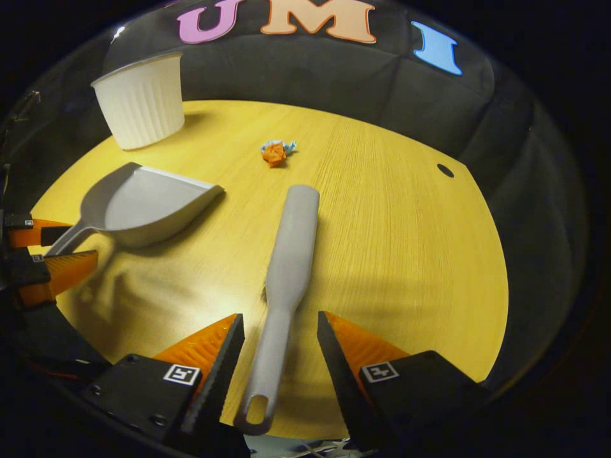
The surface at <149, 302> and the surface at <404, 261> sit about 29.2 centimetres from each other.
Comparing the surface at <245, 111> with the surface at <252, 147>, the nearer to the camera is the surface at <252, 147>.
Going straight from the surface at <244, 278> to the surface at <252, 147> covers 27.1 centimetres.
